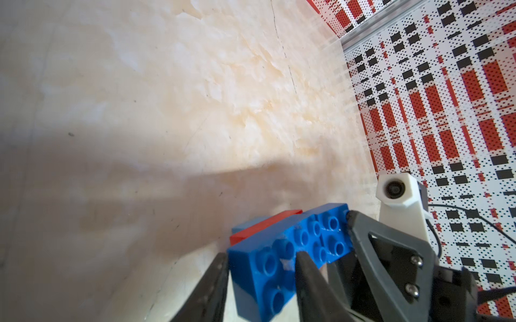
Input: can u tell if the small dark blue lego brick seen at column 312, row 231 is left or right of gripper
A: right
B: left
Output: A
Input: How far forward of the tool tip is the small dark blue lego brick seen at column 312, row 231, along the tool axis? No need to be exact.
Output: 19 millimeters.
